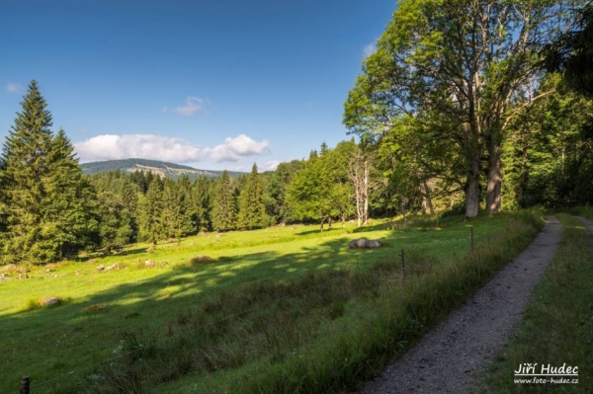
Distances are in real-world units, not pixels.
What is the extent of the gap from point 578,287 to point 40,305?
82.1 ft

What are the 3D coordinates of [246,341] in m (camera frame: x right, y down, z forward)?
(-1.50, 4.34, 9.63)

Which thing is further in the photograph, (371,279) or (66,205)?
(66,205)

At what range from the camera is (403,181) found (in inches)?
1209

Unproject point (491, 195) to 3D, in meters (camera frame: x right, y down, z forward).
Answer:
(18.83, -0.19, 30.89)

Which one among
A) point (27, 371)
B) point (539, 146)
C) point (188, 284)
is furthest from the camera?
point (539, 146)

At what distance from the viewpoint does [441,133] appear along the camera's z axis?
99.5 ft

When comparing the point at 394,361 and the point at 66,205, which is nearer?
the point at 394,361

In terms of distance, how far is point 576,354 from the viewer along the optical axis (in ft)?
17.6

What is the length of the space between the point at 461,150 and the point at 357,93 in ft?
37.1

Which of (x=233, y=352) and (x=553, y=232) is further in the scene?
(x=553, y=232)

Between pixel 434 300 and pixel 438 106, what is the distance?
85.1 feet

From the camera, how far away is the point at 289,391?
16.8 ft

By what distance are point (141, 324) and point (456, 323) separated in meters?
12.4

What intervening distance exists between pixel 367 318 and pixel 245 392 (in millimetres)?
3554

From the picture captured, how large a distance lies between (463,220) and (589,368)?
29479 mm

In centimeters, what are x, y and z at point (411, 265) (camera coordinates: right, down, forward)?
(496, 294, 1380)

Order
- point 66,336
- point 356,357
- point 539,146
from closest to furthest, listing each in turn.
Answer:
1. point 356,357
2. point 66,336
3. point 539,146

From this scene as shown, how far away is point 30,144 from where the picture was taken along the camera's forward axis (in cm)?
4681

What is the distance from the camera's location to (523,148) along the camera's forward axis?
4644 cm

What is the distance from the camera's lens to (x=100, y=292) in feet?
68.8

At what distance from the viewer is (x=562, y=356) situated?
213 inches

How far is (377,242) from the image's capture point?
978 inches
